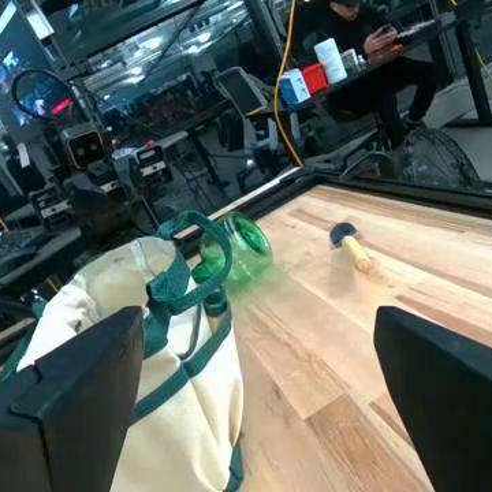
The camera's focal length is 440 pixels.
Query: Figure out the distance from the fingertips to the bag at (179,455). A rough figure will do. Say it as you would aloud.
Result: nineteen centimetres
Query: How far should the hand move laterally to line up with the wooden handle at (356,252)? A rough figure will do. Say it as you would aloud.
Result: right: fourteen centimetres
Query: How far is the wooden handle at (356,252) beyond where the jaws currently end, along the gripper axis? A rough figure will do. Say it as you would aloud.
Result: thirty-six centimetres
